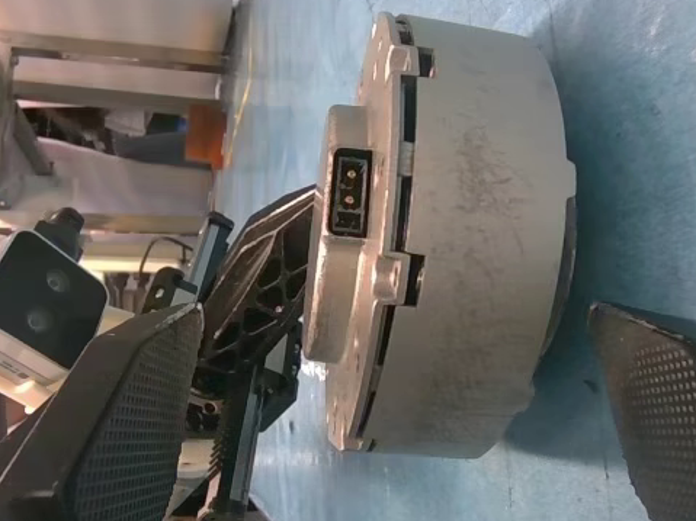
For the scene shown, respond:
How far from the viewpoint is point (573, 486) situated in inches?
4.53

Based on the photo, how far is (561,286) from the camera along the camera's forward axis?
0.093m

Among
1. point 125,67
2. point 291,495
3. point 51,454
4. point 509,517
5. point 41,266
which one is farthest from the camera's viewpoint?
point 125,67

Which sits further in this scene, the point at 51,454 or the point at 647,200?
the point at 647,200

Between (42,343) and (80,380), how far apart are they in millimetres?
134

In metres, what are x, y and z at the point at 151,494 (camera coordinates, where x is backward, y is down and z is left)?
(-0.079, 0.033, 0.027)

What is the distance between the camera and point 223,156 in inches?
40.42

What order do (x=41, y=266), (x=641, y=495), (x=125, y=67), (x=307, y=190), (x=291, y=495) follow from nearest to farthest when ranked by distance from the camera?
(x=641, y=495)
(x=307, y=190)
(x=41, y=266)
(x=291, y=495)
(x=125, y=67)

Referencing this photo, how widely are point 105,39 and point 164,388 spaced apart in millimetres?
1017

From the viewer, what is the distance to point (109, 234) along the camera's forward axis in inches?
37.81

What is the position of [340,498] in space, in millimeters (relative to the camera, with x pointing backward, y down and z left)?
(-273, 114, 3)

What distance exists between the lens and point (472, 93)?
9.5 centimetres

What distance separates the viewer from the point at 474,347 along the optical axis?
0.094m

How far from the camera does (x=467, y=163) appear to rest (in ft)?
0.297

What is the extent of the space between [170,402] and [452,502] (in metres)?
0.105

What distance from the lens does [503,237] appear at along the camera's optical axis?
0.292ft

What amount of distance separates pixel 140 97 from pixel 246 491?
102.9 centimetres

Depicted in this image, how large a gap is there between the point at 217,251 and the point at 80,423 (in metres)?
0.170

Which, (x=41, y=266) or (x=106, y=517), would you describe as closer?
(x=106, y=517)

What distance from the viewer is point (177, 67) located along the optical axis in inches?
38.88

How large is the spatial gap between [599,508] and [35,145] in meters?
1.274

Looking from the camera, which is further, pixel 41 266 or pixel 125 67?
pixel 125 67

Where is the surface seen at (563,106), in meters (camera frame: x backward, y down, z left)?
(-0.125, -0.033, -0.046)
